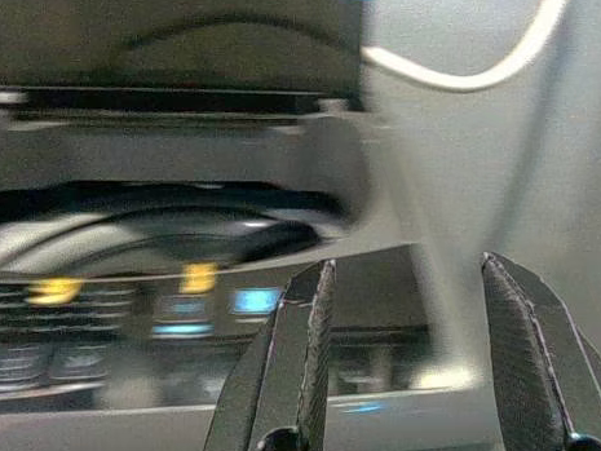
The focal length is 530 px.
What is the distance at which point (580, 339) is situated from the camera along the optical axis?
76mm

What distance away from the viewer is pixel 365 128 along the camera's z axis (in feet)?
1.671

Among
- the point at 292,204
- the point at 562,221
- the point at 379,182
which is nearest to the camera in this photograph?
the point at 379,182

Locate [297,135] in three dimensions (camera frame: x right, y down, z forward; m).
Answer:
(-0.002, -0.095, 0.551)

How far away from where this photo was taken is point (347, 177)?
1.729 feet

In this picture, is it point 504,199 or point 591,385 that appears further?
point 504,199

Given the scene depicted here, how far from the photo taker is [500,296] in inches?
3.67

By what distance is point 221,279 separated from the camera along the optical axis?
1.052ft

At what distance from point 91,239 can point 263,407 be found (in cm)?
53.7

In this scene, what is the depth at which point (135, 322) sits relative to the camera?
294 mm

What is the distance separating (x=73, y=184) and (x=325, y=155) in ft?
0.899

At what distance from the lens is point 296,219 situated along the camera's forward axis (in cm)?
56.6

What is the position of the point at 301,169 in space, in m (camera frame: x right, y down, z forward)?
(0.002, -0.060, 0.567)

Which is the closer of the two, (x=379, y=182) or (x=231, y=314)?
(x=231, y=314)

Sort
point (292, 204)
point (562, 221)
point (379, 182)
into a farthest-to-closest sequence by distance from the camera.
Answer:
point (562, 221) → point (292, 204) → point (379, 182)

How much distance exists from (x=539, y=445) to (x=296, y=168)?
506 mm

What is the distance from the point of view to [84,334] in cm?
28.8

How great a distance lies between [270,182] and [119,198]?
0.166 metres

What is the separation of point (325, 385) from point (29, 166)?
1.855 feet

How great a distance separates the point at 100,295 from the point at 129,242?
264 millimetres

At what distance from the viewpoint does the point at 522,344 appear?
81 mm

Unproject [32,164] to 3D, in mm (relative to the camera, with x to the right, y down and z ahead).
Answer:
(-276, -64, 569)

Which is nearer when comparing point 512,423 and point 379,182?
point 512,423
